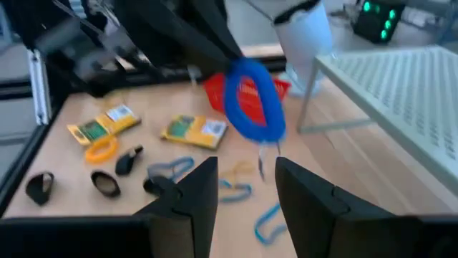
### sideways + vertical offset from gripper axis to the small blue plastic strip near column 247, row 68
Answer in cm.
0.1 right; 4.0 up

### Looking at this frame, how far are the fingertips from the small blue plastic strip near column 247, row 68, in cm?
6.5

